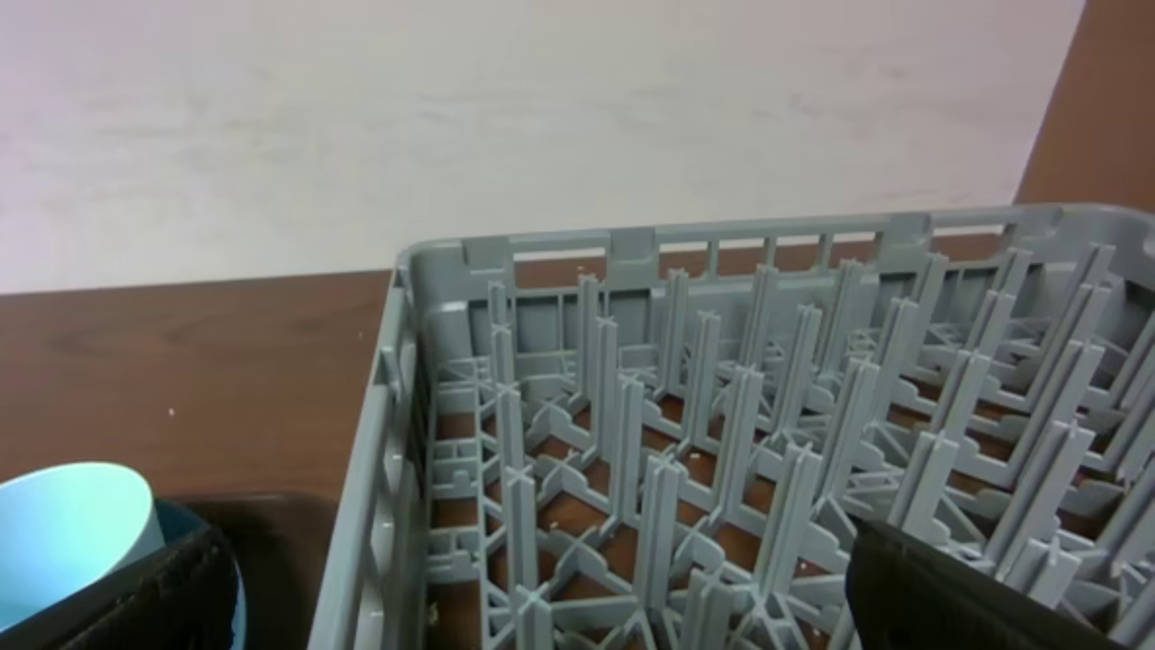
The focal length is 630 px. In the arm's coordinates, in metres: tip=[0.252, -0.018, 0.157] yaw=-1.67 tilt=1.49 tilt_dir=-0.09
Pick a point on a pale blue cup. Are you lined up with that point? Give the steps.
Pale blue cup: pixel (37, 536)
Where the gripper would land, going straight down: below the picture
Offset right in the picture ~ -0.188 m
Offset up in the picture ~ 0.101 m
Picture right, in the arm's axes = (cos(yaw), sin(yaw)) = (cos(-1.67), sin(-1.67)) = (-0.099, -0.995)
Picture up, in the arm's axes = (-sin(yaw), cos(yaw)) = (0.995, -0.099)
Move = offset right * picture right + offset up * picture up = -0.188 * (-0.099, -0.995) + 0.101 * (0.995, -0.099) = (0.119, 0.177) m
New position = tip + move = (0.252, -0.018) + (0.119, 0.177) = (0.371, 0.159) m
Distance to move = sqrt(0.119**2 + 0.177**2) = 0.213 m
Lined up (within 0.02 m)? 0.213 >= 0.02, so no
